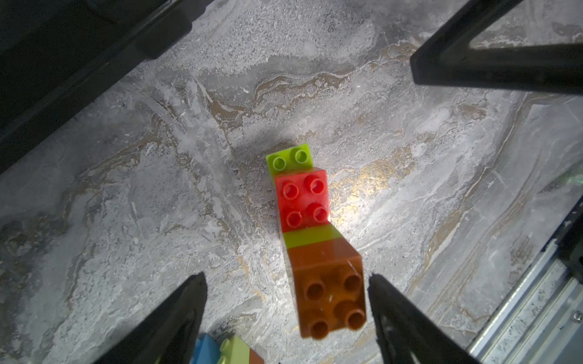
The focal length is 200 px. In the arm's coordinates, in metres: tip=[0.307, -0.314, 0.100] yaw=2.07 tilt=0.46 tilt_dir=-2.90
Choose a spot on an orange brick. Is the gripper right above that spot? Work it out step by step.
Orange brick: at (326, 263)
Where the gripper would land: (287, 287)
Offset right in the image ≈ 0.016 m
Offset up in the image ≈ 0.014 m
Image right, in the arm's axes = (cos(yaw), sin(yaw)) = (cos(2.07), sin(2.07)) = (-0.479, 0.878)
Image up, in the arm's axes = (-sin(yaw), cos(yaw)) = (-0.878, -0.479)
Move = offset right * image right + offset up * image up = 0.016 * (-0.479, 0.878) + 0.014 * (-0.878, -0.479) = (-0.020, 0.007) m
Target = tip + move = (0.307, -0.314) + (-0.020, 0.007) = (0.287, -0.307) m
Distance to move = sqrt((-0.020)^2 + 0.007^2) = 0.021 m
Lined up (within 0.02 m)? 0.021 >= 0.02, so no
